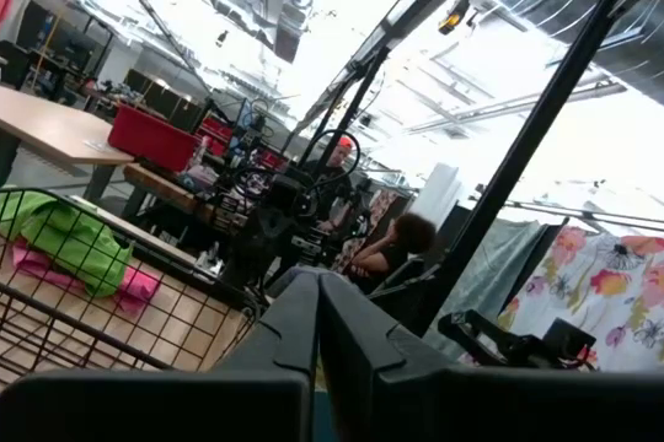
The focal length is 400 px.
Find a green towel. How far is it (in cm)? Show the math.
Position in the image: (58, 227)
Edge pixels: (49, 254), (80, 207)
Size in pixels = sqrt((80 - 49)^2 + (254 - 207)^2) = 56 px
True size: about 7.8 cm
Distance = focal length * true size / size in pixels = 400 * 7.8 / 56 = 55.7 cm
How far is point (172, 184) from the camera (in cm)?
181.0
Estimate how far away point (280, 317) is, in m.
0.077
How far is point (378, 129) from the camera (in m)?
4.508
